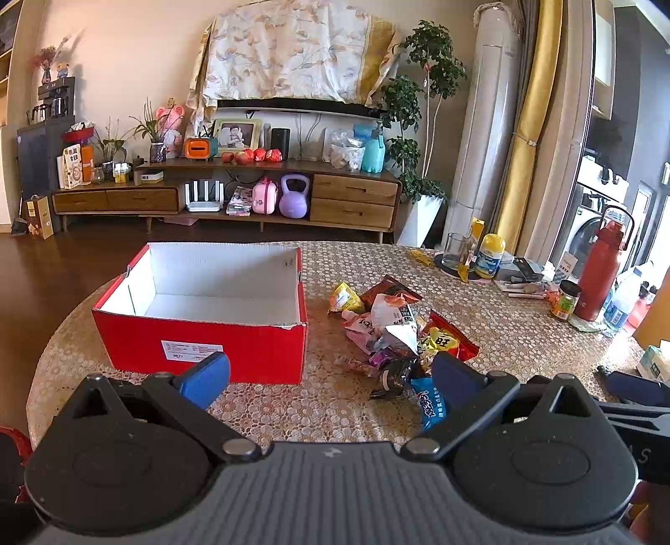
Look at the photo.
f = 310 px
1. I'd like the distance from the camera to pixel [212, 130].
1.85 metres.
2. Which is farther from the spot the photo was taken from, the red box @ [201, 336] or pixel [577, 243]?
Pixel [577, 243].
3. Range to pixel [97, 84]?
1.55 metres.
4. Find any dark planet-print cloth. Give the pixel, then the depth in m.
I don't see the dark planet-print cloth anywhere in the frame.
